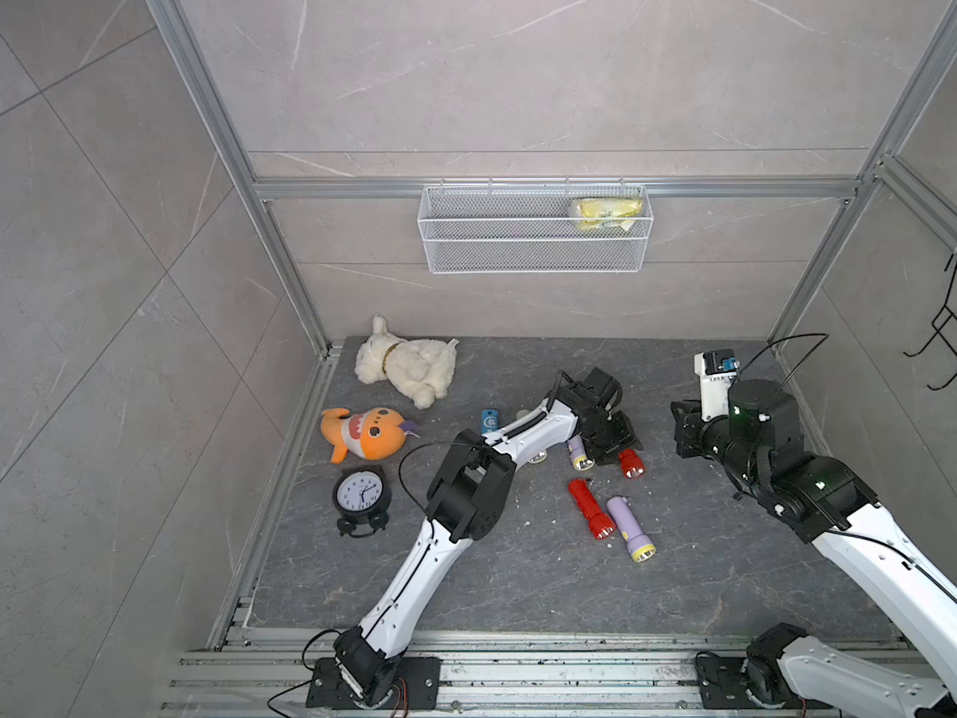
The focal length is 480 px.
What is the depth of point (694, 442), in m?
0.64
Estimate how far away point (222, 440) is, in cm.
87.3
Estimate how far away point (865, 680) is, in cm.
53.1
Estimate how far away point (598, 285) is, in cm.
113.0
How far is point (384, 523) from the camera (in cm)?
92.6
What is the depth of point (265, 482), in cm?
104.2
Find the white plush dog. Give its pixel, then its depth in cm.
(423, 369), 104.1 cm
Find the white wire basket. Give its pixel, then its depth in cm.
(571, 228), 91.0 cm
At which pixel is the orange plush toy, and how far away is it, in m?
(371, 433), 0.953 m
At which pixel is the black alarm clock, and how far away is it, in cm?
(362, 494), 93.6 cm
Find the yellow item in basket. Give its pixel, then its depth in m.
(601, 211), 0.862 m
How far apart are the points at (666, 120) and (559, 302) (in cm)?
46.2
